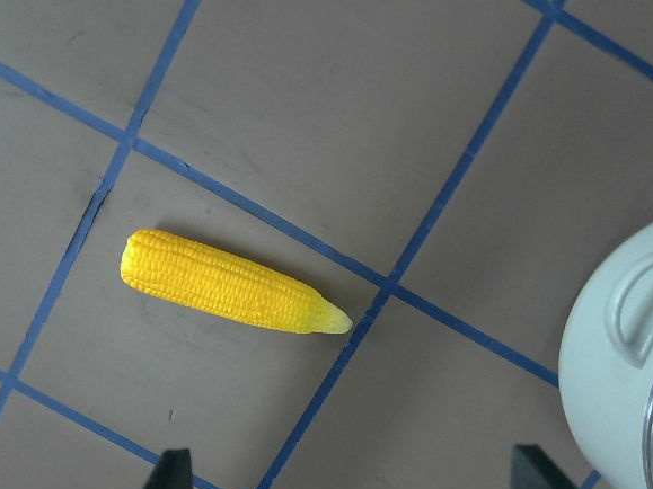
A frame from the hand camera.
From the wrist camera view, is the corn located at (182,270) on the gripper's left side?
Yes.
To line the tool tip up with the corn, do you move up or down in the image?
up
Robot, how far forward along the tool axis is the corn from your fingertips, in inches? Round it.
9
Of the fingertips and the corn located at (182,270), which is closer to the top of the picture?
The corn located at (182,270).
